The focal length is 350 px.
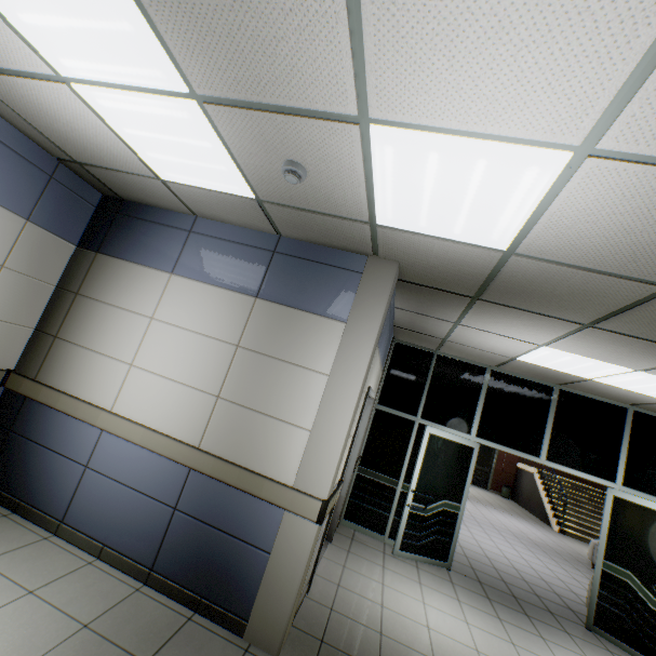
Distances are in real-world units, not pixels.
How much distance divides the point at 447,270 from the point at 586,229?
1145mm

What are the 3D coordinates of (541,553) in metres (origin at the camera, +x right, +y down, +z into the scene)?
(5.11, 5.38, 8.32)

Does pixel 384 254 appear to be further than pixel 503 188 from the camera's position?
Yes

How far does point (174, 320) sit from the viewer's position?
11.4 feet

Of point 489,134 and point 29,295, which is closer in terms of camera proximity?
point 489,134

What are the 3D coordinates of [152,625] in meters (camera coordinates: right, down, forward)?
(-1.27, 2.15, 2.53)

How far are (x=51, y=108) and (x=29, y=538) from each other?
11.5 ft

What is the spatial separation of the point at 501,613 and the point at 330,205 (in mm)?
5526

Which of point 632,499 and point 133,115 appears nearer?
point 133,115

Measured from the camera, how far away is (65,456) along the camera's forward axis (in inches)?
131

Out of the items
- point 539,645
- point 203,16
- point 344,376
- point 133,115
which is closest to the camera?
point 203,16

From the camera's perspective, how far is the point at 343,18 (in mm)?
1289

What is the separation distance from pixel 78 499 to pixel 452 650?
3.86 m

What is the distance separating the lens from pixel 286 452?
2.98 m

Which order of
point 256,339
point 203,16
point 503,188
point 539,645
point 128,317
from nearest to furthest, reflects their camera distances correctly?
1. point 203,16
2. point 503,188
3. point 256,339
4. point 128,317
5. point 539,645

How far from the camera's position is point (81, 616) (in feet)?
7.88

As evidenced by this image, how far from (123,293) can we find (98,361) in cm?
74

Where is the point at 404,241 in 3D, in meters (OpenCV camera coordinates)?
(0.62, -0.70, 2.77)

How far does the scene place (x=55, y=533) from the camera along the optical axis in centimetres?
314

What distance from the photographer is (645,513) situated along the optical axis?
494 centimetres

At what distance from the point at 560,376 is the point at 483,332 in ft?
6.15

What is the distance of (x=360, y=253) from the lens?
3.27 meters

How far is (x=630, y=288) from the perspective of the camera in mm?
2377
